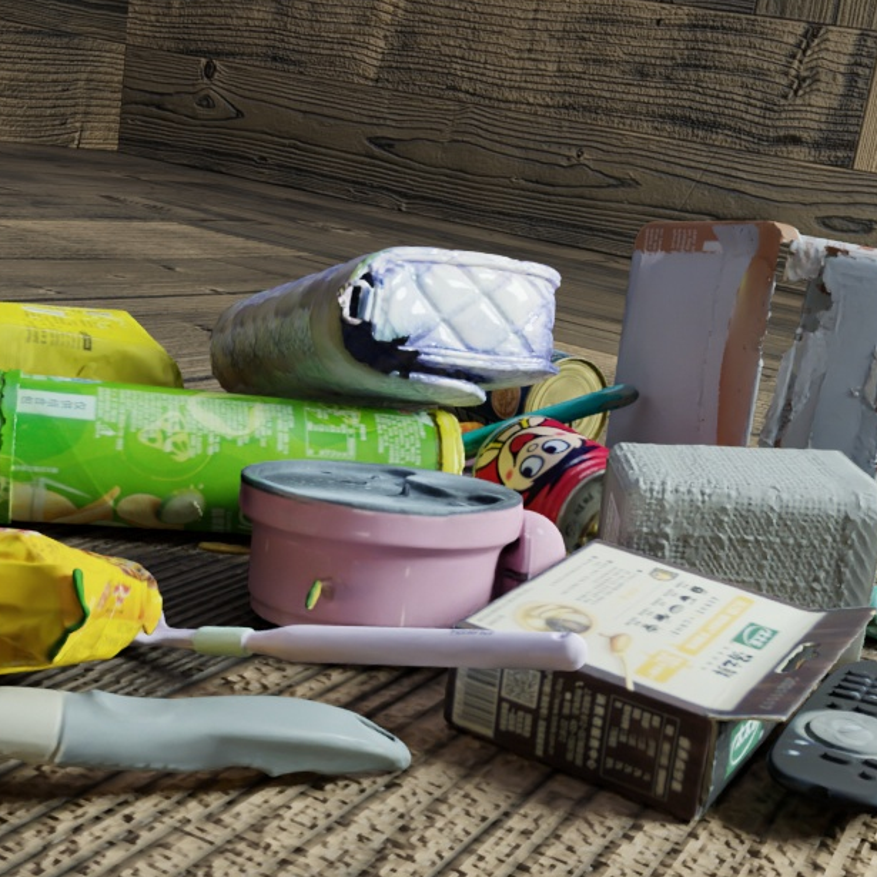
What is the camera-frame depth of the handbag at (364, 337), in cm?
70.3
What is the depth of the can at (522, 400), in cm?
91.2
